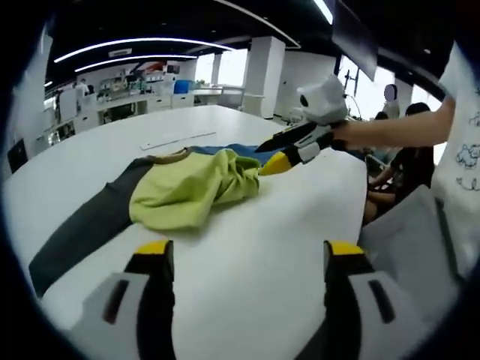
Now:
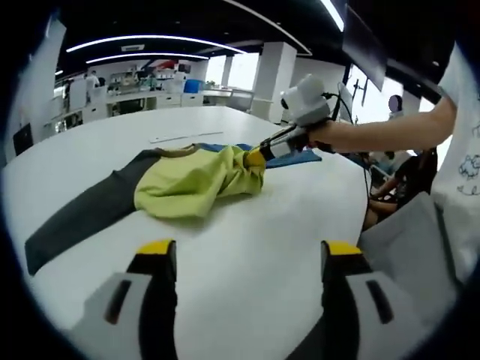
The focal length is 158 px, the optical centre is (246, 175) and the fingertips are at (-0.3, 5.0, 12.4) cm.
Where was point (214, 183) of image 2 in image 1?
[210, 190]
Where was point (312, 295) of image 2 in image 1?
[315, 295]
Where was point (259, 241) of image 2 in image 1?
[259, 246]
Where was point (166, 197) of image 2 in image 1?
[162, 207]
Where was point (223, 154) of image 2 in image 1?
[217, 158]
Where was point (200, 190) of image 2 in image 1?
[195, 197]
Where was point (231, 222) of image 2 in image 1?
[229, 229]
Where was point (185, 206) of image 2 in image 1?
[181, 216]
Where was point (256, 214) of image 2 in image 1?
[254, 218]
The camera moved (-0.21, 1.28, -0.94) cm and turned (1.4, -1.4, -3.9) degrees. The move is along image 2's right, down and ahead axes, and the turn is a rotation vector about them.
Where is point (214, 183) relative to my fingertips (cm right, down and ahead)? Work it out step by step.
Same point in image 1: (210, 190)
Lens distortion: small
Corrected for the turn = (210, 190) rotated by (-1.4, 1.4, 3.9) degrees = (213, 191)
Parallax in y = 191 - 183 = 8 px, too small to triangulate
Estimated depth ~ 26.4 cm
Right of the camera = (x - centre x) * depth / focal length = (214 - 246) * 26.4 / 158 = -5.3 cm
Down from the camera = (y - centre y) * depth / focal length = (183 - 175) * 26.4 / 158 = 1.3 cm
From the fingertips = (right, down, depth) - fingertips = (-5.3, 1.3, 26.4) - (-0.3, 5.0, 12.4) = (-5.0, -3.7, 14.0) cm
Between the fingers? no
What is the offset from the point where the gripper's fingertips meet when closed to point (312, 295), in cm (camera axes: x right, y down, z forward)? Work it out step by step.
Same point in image 1: (315, 295)
Lens distortion: too large to triangulate
Estimated depth ~ 15.0 cm
Right of the camera ~ 8.6 cm
Down from the camera ~ 15.7 cm
From the fingertips = (right, down, depth) - fingertips = (8.6, 15.7, 15.0) - (-0.3, 5.0, 12.4) = (8.9, 10.7, 2.6) cm
Between the fingers? no
